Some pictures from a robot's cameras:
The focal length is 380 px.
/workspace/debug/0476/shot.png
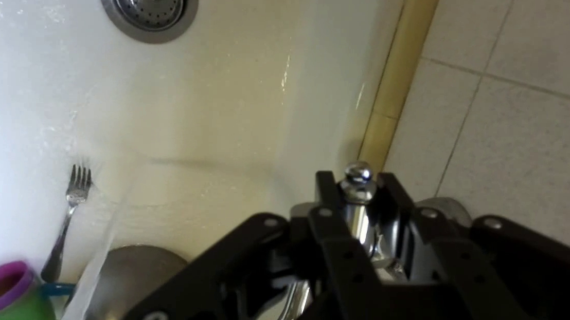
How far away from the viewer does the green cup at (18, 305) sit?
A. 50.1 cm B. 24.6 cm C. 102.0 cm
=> A.
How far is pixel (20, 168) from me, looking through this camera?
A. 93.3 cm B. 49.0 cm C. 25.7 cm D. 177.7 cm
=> B.
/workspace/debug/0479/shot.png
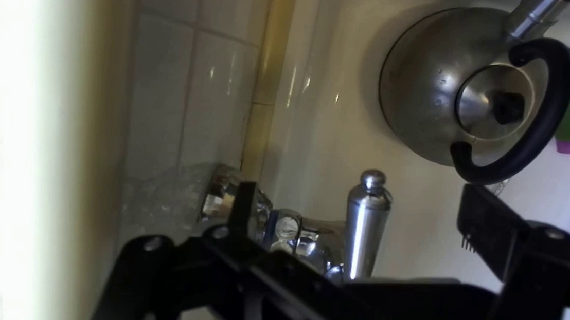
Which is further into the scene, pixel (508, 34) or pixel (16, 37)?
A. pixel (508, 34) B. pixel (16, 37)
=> A.
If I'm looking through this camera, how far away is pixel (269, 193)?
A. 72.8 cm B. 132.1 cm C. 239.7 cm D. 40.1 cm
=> D.
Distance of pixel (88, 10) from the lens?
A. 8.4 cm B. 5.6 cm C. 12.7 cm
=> A.
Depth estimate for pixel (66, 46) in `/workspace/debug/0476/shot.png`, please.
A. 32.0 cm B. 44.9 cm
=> B.
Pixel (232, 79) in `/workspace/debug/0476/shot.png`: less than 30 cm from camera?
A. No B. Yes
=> A.
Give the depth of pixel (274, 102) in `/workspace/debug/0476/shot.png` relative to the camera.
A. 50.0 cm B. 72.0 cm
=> A.
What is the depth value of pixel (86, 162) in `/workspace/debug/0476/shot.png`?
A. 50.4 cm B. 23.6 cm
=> A.
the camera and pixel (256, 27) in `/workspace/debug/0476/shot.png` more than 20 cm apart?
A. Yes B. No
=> A.
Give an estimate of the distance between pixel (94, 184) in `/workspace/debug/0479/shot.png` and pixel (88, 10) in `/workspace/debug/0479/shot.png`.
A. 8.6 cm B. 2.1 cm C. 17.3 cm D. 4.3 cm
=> D.
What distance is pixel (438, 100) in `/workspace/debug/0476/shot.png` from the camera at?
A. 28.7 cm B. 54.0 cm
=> A.
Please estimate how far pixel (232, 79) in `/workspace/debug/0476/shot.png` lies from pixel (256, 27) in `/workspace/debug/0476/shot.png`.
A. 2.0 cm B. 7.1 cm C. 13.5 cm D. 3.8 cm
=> B.
